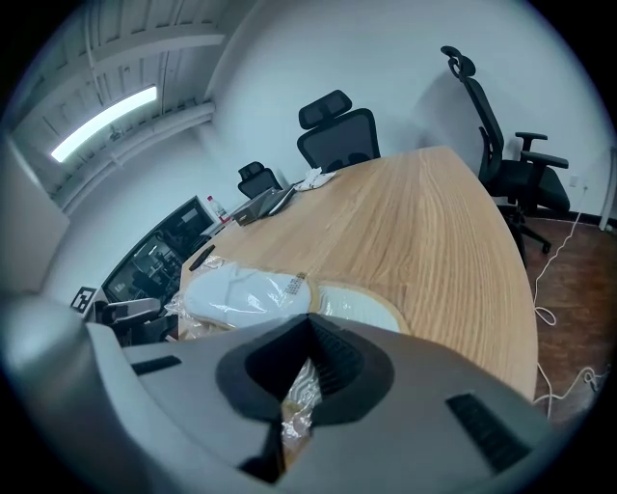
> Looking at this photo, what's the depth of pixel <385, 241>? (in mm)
160 mm
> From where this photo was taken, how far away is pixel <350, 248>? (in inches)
7.1 in
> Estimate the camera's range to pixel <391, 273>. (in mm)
125 mm
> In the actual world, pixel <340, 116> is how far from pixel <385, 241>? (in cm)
101.1 cm
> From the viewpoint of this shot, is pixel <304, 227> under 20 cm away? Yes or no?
no
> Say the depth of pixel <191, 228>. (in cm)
231.4 cm
